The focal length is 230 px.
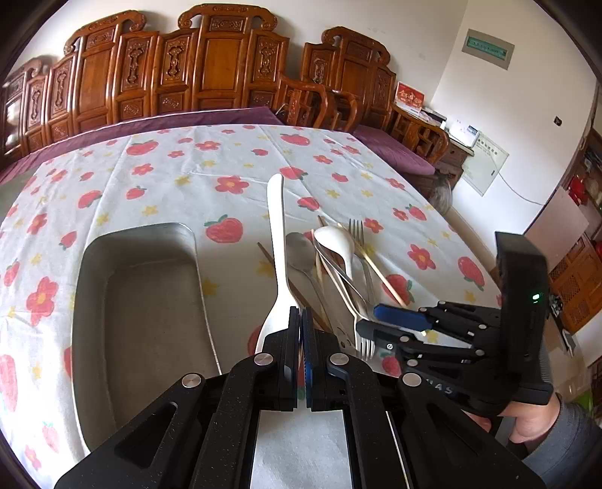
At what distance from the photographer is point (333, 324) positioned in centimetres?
23.4

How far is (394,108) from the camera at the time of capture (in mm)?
1270

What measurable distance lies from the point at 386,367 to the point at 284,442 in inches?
5.05

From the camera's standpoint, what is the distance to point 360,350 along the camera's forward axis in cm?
21.9

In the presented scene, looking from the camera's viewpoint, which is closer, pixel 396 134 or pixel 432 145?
pixel 432 145

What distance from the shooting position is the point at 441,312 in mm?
180

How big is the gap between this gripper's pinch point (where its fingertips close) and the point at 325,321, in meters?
0.113

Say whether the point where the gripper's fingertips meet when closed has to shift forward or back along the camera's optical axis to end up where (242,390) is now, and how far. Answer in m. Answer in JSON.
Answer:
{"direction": "back", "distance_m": 0.070}

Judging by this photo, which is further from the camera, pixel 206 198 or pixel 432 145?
pixel 432 145

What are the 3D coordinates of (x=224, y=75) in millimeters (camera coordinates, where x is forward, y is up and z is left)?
(867, 919, 386)

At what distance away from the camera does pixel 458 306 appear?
0.618 ft

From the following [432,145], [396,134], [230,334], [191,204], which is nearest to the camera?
[230,334]

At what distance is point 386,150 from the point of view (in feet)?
3.150

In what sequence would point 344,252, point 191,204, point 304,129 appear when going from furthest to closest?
1. point 304,129
2. point 191,204
3. point 344,252

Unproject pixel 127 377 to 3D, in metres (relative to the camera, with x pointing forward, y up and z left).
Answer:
(0.140, -0.108, 0.153)

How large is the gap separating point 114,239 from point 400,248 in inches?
15.19

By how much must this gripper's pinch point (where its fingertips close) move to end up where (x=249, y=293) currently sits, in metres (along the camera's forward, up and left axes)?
(0.105, -0.004, 0.053)

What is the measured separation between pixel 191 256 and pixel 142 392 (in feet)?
0.490

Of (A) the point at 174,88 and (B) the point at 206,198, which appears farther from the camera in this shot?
(A) the point at 174,88

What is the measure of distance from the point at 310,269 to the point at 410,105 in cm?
175.6

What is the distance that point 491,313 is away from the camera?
0.161 m

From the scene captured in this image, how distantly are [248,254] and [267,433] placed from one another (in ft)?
0.636

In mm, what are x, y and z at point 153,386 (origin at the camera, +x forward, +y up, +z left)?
(146, -112, 126)

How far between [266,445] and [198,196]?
1.070 ft

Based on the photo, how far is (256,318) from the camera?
219 millimetres

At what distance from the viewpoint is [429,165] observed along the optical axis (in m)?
1.047

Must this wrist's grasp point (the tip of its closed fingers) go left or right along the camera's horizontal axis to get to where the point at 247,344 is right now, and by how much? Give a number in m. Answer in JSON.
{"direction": "left", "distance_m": 0.049}
